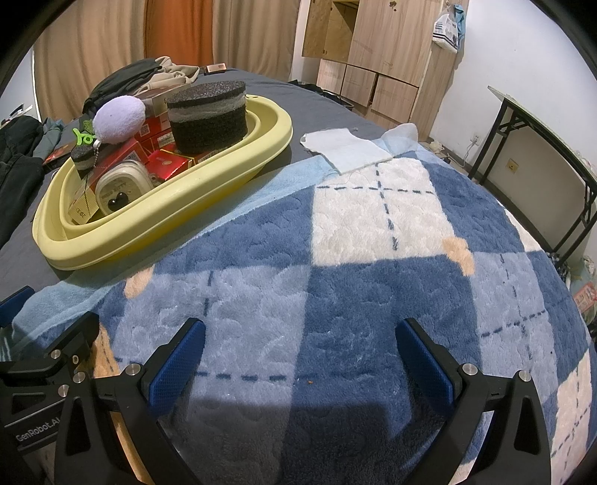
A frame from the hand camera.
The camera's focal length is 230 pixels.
1. I want to know how far pixel (232, 140) is from the camera. Give it in m. No need to be exact.
about 0.16 m
2. Which is at a greater distance from the camera, pixel (202, 314) or pixel (424, 375)?
pixel (202, 314)
3. Is pixel (384, 171) at less than 0.08 m from the camera?
no
4. Relative to the camera, is pixel (383, 179) nearer than pixel (493, 309)?
no
5. Report the depth value at pixel (152, 331). Give it in m. No need to be exact.
about 0.09 m
